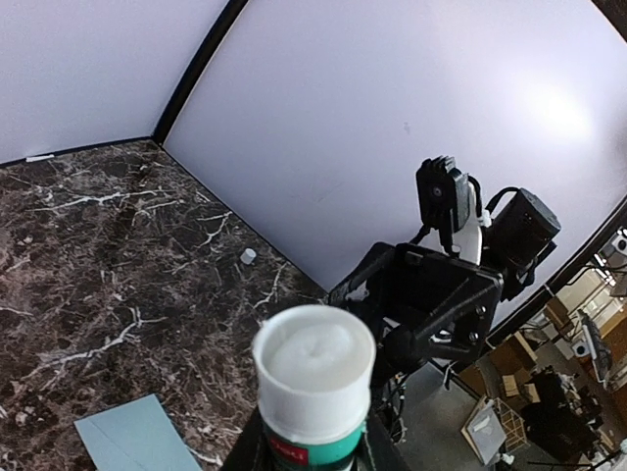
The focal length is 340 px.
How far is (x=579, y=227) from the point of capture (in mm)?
597

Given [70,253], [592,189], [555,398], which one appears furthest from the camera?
[555,398]

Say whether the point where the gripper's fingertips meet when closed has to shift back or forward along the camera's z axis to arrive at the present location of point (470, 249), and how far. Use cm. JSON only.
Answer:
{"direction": "forward", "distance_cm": 16.3}

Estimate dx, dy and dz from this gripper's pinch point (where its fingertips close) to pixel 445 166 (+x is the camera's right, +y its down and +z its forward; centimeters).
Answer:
(9.9, -10.5, 13.5)

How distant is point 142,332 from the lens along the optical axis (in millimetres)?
408

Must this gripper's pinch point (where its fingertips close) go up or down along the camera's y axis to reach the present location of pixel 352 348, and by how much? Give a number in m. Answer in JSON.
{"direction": "up", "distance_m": 0.034}

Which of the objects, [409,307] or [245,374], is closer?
[409,307]

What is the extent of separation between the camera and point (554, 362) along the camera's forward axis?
3.319 m

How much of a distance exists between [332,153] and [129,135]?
508 mm

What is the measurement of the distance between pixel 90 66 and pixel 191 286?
17.83 inches

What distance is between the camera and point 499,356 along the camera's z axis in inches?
121.93

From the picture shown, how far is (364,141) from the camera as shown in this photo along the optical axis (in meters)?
0.705

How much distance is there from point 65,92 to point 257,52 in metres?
0.440

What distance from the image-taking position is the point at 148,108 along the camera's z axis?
2.411 ft

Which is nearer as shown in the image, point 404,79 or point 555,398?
point 404,79

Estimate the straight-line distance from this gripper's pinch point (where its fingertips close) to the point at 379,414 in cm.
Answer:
55.5

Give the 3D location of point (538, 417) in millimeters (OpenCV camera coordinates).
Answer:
(2296, 1773, 2431)

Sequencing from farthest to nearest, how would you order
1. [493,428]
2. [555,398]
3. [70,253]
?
1. [555,398]
2. [493,428]
3. [70,253]

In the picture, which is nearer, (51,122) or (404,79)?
(51,122)

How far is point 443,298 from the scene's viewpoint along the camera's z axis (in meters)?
0.251

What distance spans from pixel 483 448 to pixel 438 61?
90.0cm

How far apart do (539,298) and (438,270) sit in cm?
63.1

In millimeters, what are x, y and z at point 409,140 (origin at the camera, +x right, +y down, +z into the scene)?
(221, -205, 675)

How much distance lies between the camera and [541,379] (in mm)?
2783

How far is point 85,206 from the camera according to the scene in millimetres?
491

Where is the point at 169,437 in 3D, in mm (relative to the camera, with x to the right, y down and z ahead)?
(-158, 232, 323)

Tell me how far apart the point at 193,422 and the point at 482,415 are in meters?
0.760
